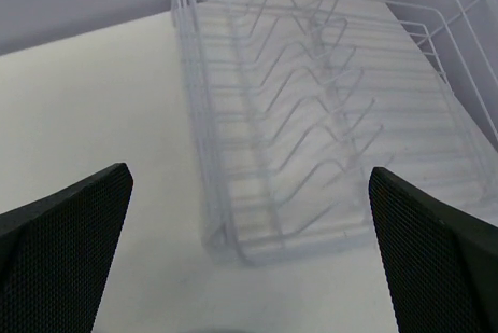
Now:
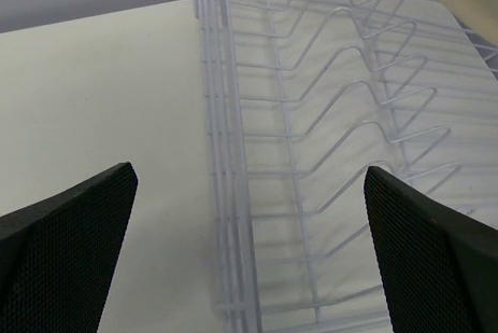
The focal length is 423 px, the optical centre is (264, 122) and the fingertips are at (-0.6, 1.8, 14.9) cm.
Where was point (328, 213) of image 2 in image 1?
[289, 172]
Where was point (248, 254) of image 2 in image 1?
[226, 205]
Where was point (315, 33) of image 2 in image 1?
[269, 33]
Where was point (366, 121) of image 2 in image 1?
[311, 99]
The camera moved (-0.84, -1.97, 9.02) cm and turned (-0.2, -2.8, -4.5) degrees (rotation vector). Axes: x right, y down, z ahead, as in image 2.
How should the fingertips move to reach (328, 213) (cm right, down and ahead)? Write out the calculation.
Same point in image 1: (289, 172)
Lens distortion: small
Corrected for the turn = (289, 172) rotated by (0.2, 2.8, 4.5) degrees = (306, 173)
Shift in y = 173 − 213 = -40 px
Pixels from centre = 173 − 122 = 51 px
Depth = (focal length × move down − pixels from centre × move ahead) / shift = (423 × (-1.97) − 51 × 9.02) / (-40) = (-833.31 − 460.02) / (-40) = -1293.33 / (-40) = 32.3 cm
Right of the camera = (x − centre x) × depth / focal length = (328 − 264) × 32.3 / 423 = 4.9 cm
Down from the camera = (y − centre y) × depth / focal length = (213 − 122) × 32.3 / 423 = 6.9 cm
Offset = (right, down, depth) − fingertips = (4.9, 6.9, 32.3) − (-0.6, 1.8, 14.9) = (5.5, 5.1, 17.4) cm
If I closed now, would that point be between the fingertips? no
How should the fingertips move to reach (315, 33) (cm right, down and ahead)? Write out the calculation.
Same point in image 1: (269, 33)
Lens distortion: small
Corrected for the turn = (269, 33) rotated by (0.2, 2.8, 4.5) degrees = (297, 33)
Shift in x = 297 − 315 = -18 px
Pixels from centre = 297 − 264 = 33 px
Depth = (focal length × move right − pixels from centre × move ahead) / shift = (423 × (-0.84) − 33 × 9.02) / (-18) = (-355.32 − 297.66) / (-18) = -652.98 / (-18) = 36.3 cm
Right of the camera = (x − centre x) × depth / focal length = (315 − 264) × 36.3 / 423 = 4.4 cm
Down from the camera = (y − centre y) × depth / focal length = (33 − 122) × 36.3 / 423 = -7.6 cm
Offset = (right, down, depth) − fingertips = (4.4, -7.6, 36.3) − (-0.6, 1.8, 14.9) = (5.0, -9.4, 21.4) cm
If I closed now, would that point be between the fingertips? no
